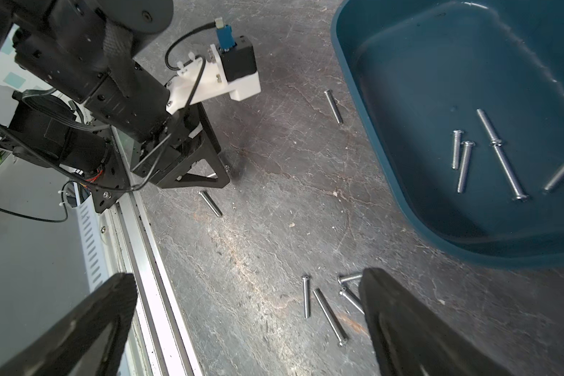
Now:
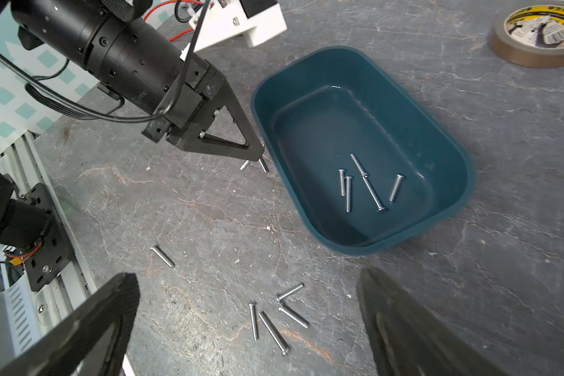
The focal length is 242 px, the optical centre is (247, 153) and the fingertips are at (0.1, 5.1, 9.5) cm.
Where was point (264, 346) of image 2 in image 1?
[317, 327]
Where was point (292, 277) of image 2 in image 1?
[361, 258]
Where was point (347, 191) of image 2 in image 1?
[463, 162]
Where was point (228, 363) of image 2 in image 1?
[273, 331]
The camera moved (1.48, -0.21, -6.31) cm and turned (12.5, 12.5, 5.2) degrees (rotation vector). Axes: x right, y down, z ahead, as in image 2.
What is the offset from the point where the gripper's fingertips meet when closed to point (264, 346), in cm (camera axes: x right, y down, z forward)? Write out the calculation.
In image 1: (317, 327)
Lens distortion: small
Corrected for the turn = (317, 327) rotated by (-12.5, -12.5, -5.2) degrees = (291, 404)
Parallax in y = 404 − 346 = 58 px
Pixels from centre = 404 − 153 = 251 px
Depth = (focal length × move down − pixels from centre × move ahead) ÷ parallax = (242 × (-0.21) − 251 × (-6.31)) ÷ 58 = (-50.82 − (-1583.81)) ÷ 58 = 1532.99 ÷ 58 = 26.4 cm
Right of the camera ≈ 1.9 cm
Down from the camera ≈ 19.8 cm
Offset = (right, down, depth) − fingertips = (1.9, 19.8, 26.4) − (0.1, 5.1, 9.5) = (1.8, 14.7, 16.9) cm
Would the fingertips close on that exact spot? no
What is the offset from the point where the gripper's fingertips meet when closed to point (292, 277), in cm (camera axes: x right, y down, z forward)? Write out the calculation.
In image 1: (361, 258)
Lens distortion: small
Corrected for the turn = (361, 258) rotated by (-12.5, -12.5, -5.2) degrees = (322, 307)
Parallax in x = 322 − 292 = 30 px
Pixels from centre = 322 − 247 = 75 px
Depth = (focal length × move right − pixels from centre × move ahead) ÷ parallax = (242 × 1.48 − 75 × (-6.31)) ÷ 30 = (358.16 − (-473.25)) ÷ 30 = 831.41 ÷ 30 = 27.7 cm
Right of the camera ≈ 5.1 cm
Down from the camera ≈ 13.2 cm
Offset = (right, down, depth) − fingertips = (5.1, 13.2, 27.7) − (0.1, 5.1, 9.5) = (5.0, 8.1, 18.2) cm
Would the fingertips close on that exact spot? no
